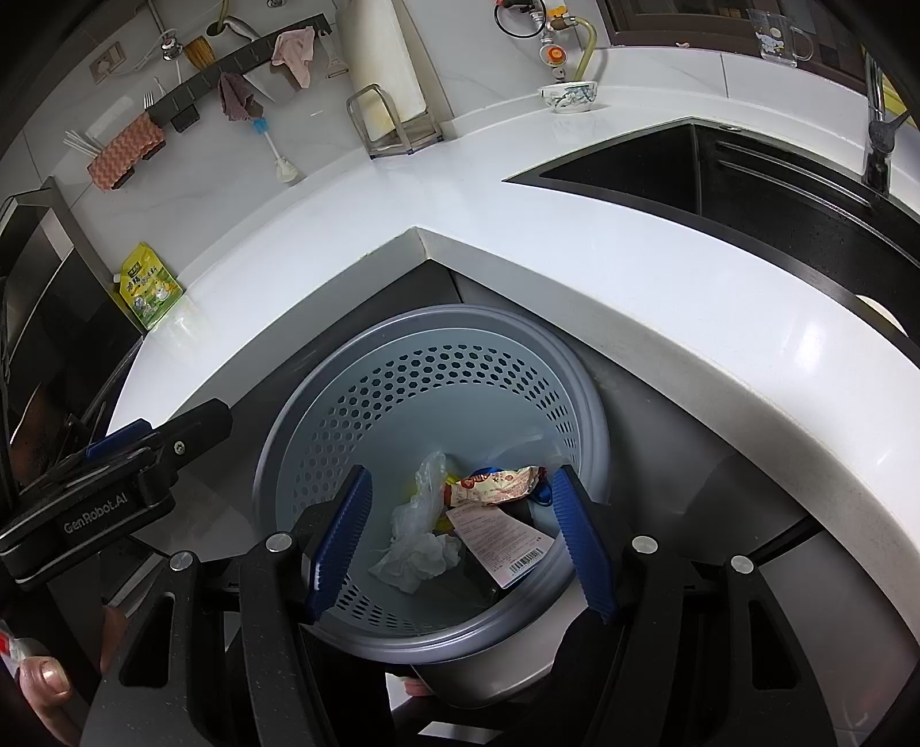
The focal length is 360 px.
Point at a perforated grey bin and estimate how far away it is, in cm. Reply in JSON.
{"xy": [323, 396], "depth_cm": 31.2}
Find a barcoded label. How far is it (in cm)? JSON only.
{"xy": [499, 539], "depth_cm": 30.1}
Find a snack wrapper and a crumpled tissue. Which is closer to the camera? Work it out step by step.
Snack wrapper: at (497, 485), depth ≈ 39.0 cm
Crumpled tissue: at (417, 556), depth ≈ 33.2 cm
Comparison: 33.2 < 39.0
Closer: crumpled tissue
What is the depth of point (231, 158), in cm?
52.2
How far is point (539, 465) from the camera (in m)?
0.388
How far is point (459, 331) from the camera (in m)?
0.298
